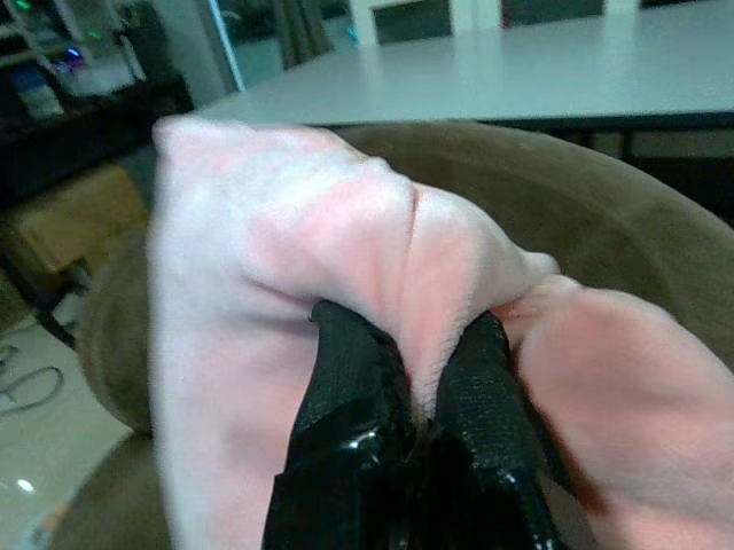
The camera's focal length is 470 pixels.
Between the spot at pixel (647, 389) and the spot at pixel (229, 385), the one more in the foreground is the spot at pixel (647, 389).
Of the spot at pixel (596, 485) and the spot at pixel (228, 382), the one in front from the camera's view is the spot at pixel (596, 485).
The spot at pixel (477, 175) lies at roughly 0.511 m from the camera.
The distance between the lens and the spot at pixel (215, 250) is 0.113 m.
The spot at pixel (700, 218) lies at roughly 0.379 m from the camera.
